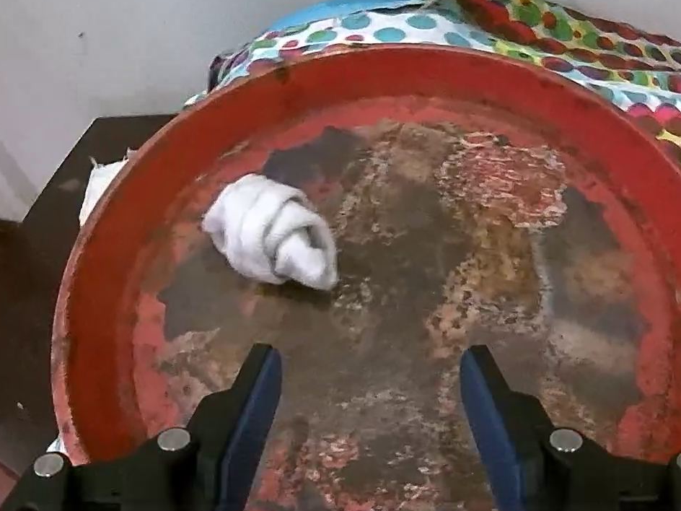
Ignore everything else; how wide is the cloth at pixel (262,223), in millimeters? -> 44 mm
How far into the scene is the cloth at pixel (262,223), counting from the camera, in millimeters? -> 183 mm
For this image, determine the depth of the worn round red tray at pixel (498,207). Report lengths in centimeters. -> 23.4 cm
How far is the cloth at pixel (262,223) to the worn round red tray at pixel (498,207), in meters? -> 0.127 m
